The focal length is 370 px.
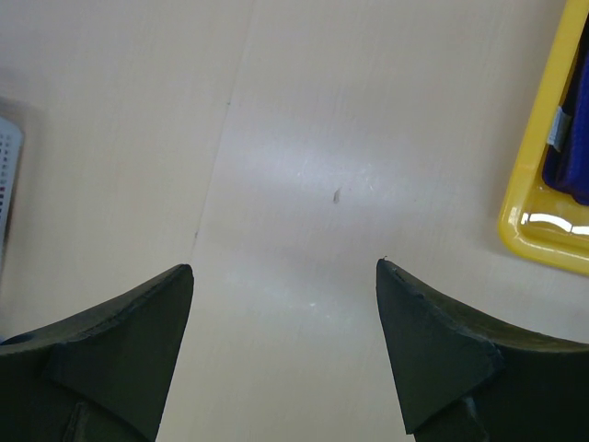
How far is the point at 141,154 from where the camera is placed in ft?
1.384

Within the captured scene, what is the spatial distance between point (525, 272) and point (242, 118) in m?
0.275

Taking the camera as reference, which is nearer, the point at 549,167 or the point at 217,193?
the point at 549,167

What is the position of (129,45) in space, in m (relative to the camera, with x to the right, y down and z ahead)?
(-0.201, -0.215, 0.434)

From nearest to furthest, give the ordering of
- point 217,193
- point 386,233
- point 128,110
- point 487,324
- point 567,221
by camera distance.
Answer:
point 487,324, point 567,221, point 386,233, point 217,193, point 128,110

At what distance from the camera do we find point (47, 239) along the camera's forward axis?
0.502 meters

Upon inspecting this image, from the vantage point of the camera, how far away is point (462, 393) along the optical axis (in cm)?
7.3

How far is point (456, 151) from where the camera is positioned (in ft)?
0.893

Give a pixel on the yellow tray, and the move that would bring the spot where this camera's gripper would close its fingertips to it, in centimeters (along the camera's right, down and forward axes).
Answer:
[544,221], offset (17.2, -2.1, 9.4)

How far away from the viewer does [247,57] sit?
1.172 feet

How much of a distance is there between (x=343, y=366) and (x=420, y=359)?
0.229 m

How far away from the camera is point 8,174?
50.6 centimetres

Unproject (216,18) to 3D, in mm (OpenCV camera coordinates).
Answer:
(-83, -213, 375)

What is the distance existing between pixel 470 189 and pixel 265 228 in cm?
17.8

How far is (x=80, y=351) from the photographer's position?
0.237 feet

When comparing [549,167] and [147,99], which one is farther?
[147,99]

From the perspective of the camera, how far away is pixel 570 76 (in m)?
0.206

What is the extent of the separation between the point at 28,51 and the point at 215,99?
368mm
